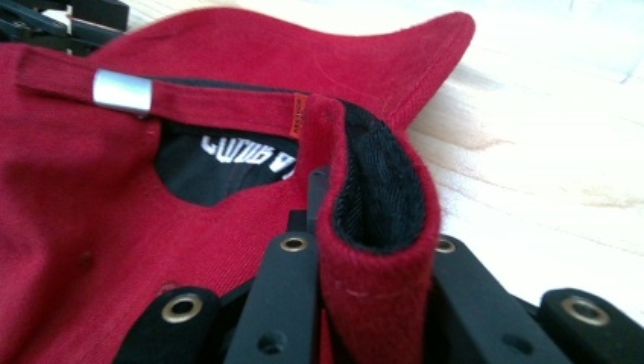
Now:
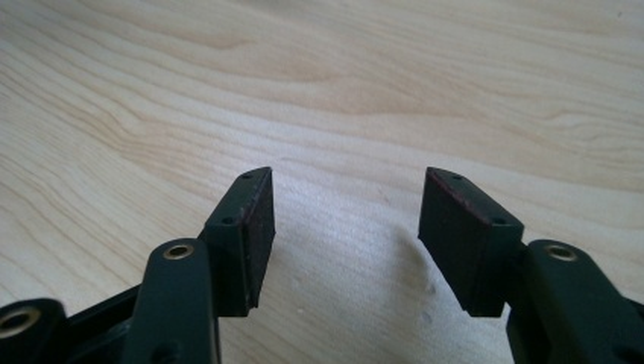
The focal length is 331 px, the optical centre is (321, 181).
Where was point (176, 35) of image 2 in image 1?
[417, 128]
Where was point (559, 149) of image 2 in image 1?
out of view
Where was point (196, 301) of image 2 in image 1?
on the gripper
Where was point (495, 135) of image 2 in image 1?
out of view
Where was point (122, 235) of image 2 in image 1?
out of view
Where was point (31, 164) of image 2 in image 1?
hidden
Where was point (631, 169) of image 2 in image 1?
out of view
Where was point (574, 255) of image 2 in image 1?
on the gripper
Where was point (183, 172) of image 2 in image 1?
hidden
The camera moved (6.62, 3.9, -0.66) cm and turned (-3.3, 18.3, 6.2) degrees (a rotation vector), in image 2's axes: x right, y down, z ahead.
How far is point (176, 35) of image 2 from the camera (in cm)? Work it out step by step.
Match in image 1: (417, 128)
Lens distortion: small
Without the rotation = (417, 128) rotated by (3.3, -18.3, -6.2) degrees = (302, 106)
Parallax in x = 302 - 176 = 126 px
Pixels from centre = 302 - 321 = -19 px
Depth = (focal length · move right - pixels from centre · move ahead) / parallax = (331 · 6.62 - (-19) · (-0.66)) / 126 = (2191.22 - 12.54) / 126 = 2178.68 / 126 = 17.3 cm
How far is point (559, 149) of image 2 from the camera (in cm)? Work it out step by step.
Match in image 1: out of view, so can't triangulate
Estimated depth ≈ 13.8 cm
